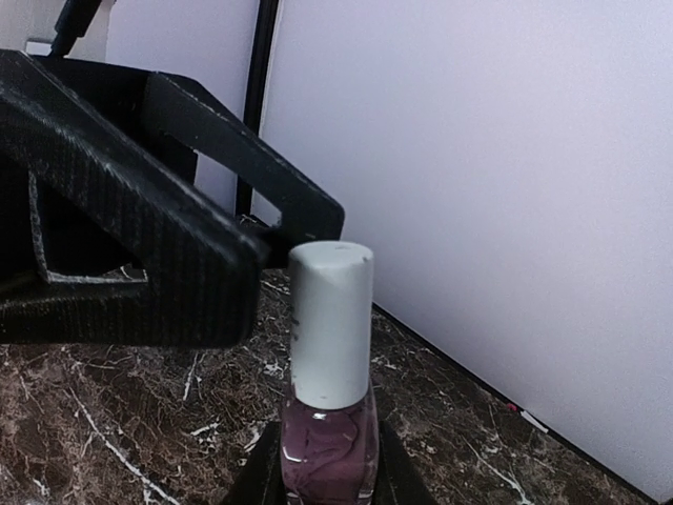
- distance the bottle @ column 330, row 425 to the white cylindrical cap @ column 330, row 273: 3.2 cm
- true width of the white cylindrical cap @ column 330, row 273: 1.4 cm
